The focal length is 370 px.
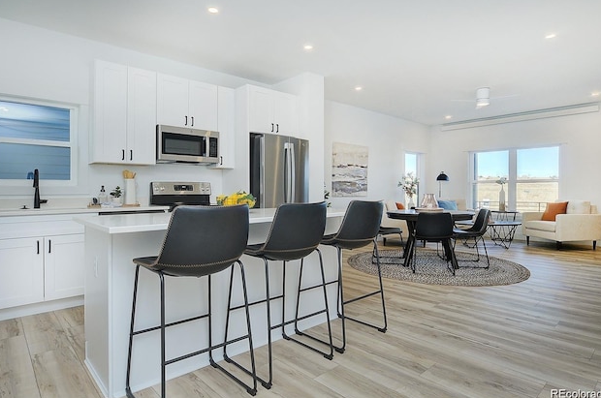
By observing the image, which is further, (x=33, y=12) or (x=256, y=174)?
(x=256, y=174)

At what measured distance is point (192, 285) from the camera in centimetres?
217

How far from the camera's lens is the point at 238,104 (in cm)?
473

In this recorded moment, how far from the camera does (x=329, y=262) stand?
9.72ft

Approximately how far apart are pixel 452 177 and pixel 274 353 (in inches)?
300

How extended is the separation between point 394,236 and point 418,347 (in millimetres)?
5543

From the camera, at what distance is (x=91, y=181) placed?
399 cm

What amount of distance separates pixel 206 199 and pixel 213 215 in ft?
10.8

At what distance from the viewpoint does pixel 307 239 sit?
2.18 metres

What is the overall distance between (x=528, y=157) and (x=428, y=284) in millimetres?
5257

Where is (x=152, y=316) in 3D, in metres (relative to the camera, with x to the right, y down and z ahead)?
(-0.80, 0.63, 2.00)

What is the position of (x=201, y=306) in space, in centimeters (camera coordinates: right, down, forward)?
(-59, 64, 220)

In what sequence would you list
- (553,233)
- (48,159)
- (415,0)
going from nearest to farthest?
(415,0) → (48,159) → (553,233)

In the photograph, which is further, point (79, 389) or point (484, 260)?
point (484, 260)

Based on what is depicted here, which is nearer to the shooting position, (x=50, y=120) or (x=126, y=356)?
(x=126, y=356)

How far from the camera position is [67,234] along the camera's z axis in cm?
334

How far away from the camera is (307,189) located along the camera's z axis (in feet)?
16.5

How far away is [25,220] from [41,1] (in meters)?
1.89

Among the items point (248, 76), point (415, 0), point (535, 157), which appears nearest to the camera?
point (415, 0)

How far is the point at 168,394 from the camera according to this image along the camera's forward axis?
1.88 meters

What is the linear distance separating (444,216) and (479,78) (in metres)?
2.21

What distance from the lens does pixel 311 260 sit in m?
2.84

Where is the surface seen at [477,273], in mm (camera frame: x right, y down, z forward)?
(2224, 937, 4614)
